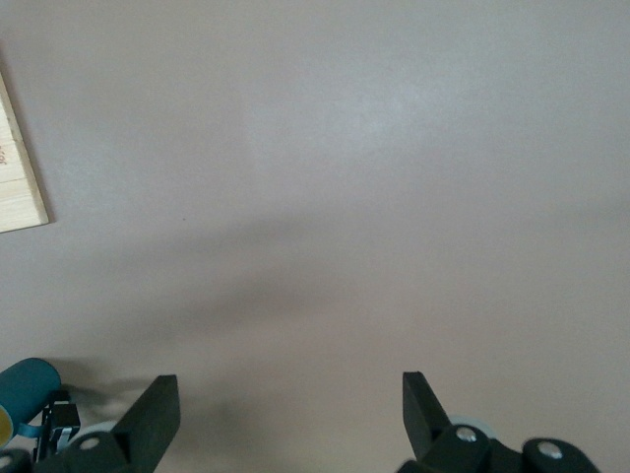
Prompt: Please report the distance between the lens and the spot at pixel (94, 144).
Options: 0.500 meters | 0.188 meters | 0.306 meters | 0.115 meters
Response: 0.500 meters

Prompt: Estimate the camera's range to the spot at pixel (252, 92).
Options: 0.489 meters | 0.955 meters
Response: 0.489 meters

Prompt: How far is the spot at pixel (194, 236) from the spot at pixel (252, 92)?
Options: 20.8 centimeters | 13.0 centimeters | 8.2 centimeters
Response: 20.8 centimeters

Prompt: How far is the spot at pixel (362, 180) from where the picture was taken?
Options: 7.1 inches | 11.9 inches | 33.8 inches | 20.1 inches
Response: 20.1 inches

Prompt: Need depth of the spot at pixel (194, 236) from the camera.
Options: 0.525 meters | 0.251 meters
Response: 0.525 meters

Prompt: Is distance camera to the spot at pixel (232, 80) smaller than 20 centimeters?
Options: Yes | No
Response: No

